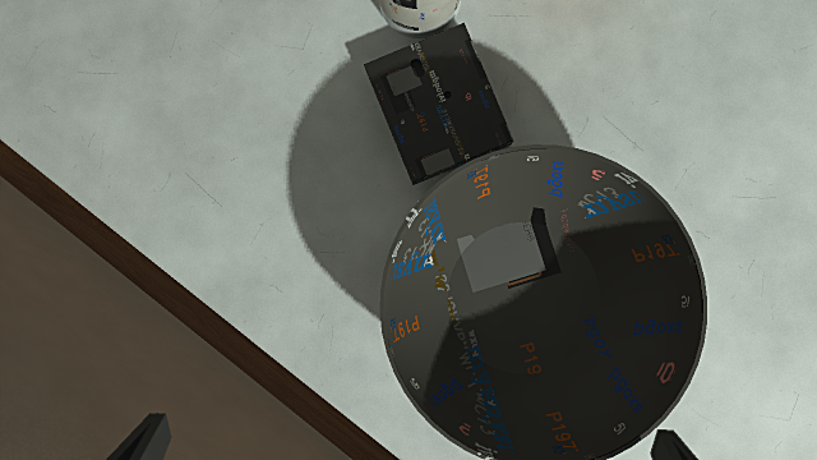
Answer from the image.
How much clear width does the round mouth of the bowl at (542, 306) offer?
16.9 centimetres
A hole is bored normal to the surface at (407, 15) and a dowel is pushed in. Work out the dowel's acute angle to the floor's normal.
90 degrees
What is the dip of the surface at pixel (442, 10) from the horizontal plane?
90 degrees
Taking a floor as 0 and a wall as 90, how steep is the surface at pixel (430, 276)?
51 degrees
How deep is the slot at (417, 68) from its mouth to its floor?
0.6 centimetres
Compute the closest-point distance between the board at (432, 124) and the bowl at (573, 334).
2.7 centimetres
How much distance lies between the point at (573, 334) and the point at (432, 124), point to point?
16.1 centimetres
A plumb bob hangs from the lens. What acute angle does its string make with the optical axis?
3 degrees
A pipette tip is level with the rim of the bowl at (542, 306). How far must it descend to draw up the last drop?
6.9 centimetres
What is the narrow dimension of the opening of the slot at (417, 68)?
0.7 centimetres
